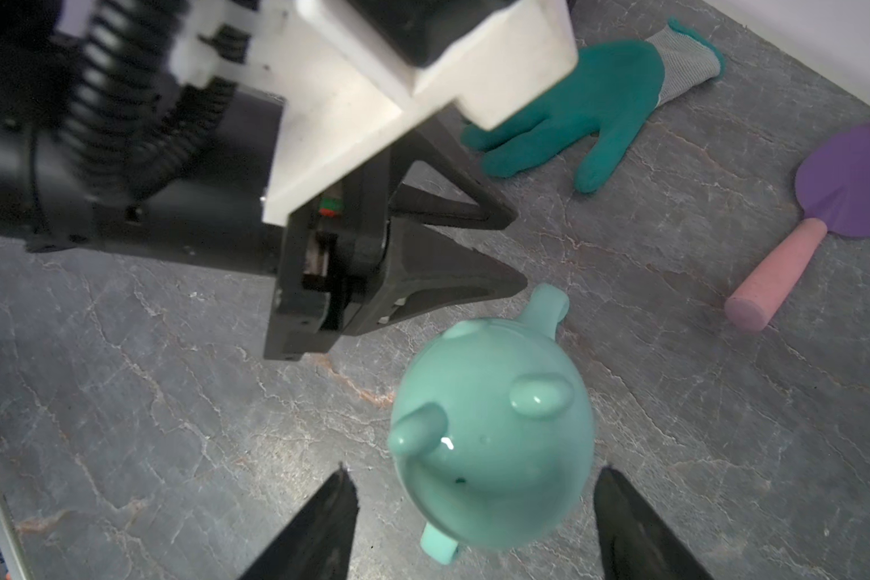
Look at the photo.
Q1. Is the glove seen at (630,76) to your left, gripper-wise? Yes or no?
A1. No

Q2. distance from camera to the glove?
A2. 0.322 meters

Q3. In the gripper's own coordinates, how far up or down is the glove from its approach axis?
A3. Up: 0.086 meters

